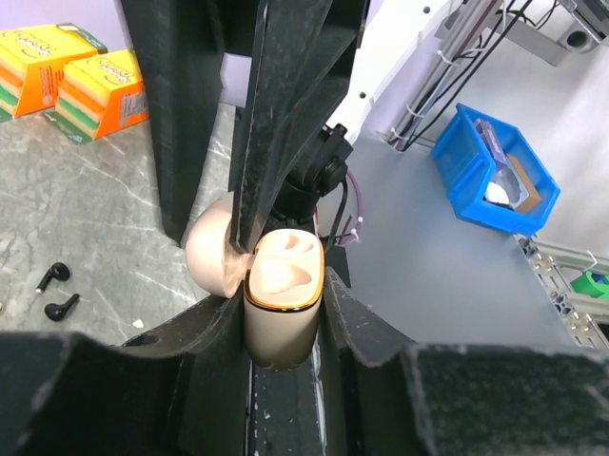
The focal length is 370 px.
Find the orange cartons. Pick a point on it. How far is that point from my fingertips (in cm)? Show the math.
Where the fingertips would meet: at (288, 274), depth ≈ 14.9 cm
Orange cartons: at (100, 90), depth ≈ 45.1 cm
Forward = object depth − fingertip depth = 45.1 − 14.9 = 30.2 cm
Right of the fingertips ≈ -24.2 cm
Down from the fingertips ≈ -18.9 cm
Distance = √(forward² + right² + down²) = √(30.2² + (-24.2)² + (-18.9)²) = 43.1 cm
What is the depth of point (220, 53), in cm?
12.9
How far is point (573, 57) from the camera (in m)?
0.688
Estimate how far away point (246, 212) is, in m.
0.103
